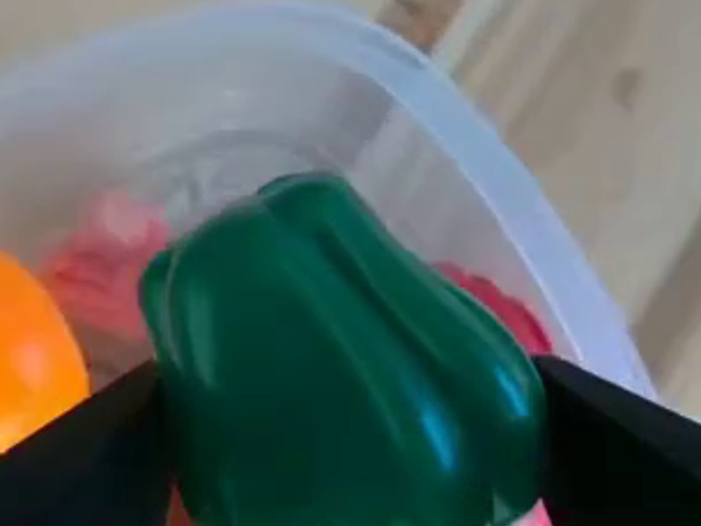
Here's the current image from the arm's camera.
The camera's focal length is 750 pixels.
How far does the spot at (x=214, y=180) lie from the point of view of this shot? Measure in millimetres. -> It's 173 mm away.
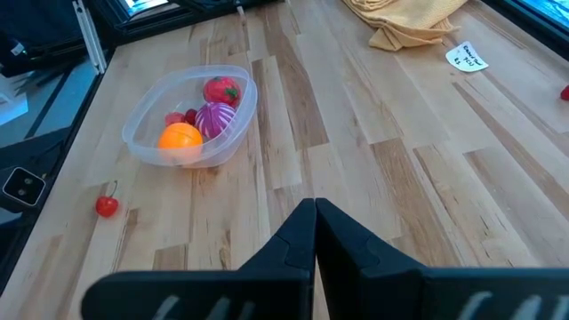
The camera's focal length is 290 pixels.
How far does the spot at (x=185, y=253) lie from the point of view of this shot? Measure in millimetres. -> It's 309 mm away.
